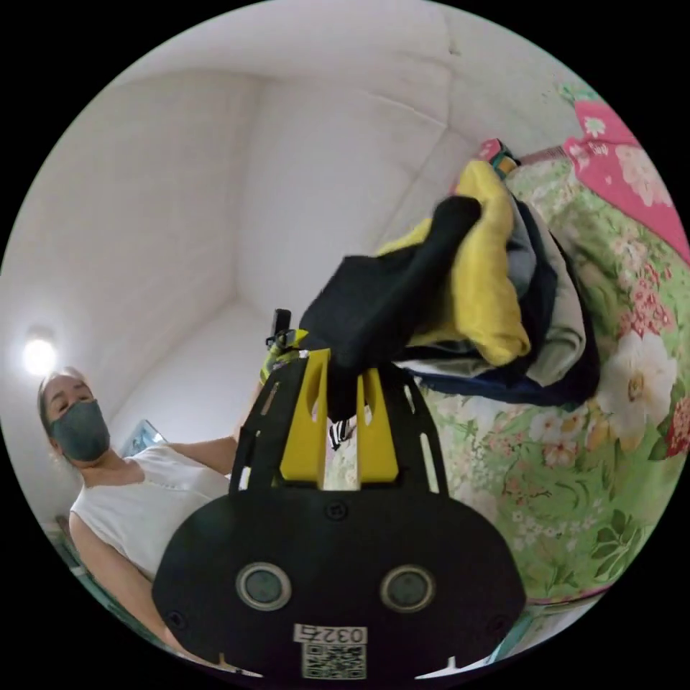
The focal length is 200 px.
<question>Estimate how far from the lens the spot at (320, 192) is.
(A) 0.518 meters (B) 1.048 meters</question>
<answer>B</answer>
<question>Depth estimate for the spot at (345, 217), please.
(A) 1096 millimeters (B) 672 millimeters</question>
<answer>A</answer>
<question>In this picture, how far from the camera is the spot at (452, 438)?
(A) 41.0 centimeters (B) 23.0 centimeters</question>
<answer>B</answer>
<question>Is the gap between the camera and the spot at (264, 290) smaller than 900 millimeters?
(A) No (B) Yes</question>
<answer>A</answer>
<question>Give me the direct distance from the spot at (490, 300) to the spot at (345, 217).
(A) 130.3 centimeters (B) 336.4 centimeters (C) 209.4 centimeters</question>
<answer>A</answer>
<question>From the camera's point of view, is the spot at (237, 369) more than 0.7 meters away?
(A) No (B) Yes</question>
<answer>B</answer>
